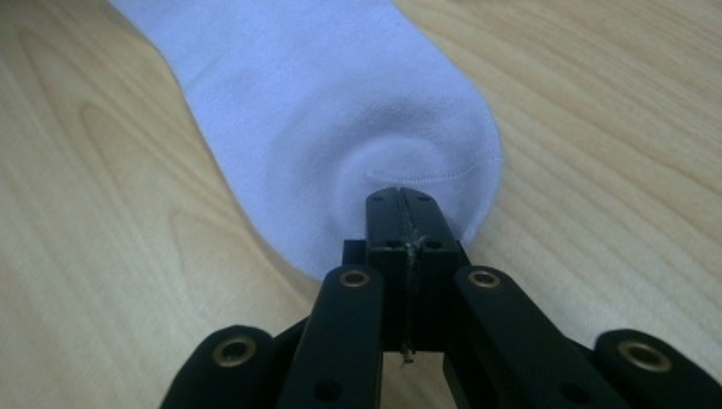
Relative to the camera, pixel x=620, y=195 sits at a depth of 11.6 cm.
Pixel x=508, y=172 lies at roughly 11.6 cm from the camera.
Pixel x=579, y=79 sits 13.2 cm from the camera.
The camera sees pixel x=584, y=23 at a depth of 14.0 cm.
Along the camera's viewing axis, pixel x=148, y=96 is 13.4 cm out.
